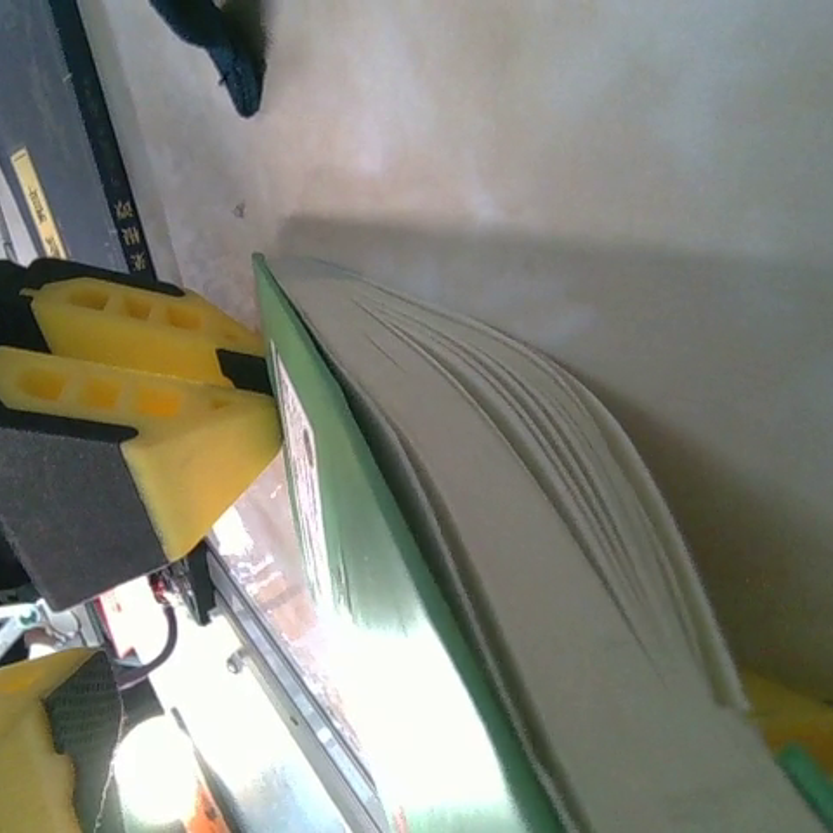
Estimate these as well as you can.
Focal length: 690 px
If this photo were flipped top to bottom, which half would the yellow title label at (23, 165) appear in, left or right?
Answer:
left
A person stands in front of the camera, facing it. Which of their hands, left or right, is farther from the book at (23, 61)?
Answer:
left
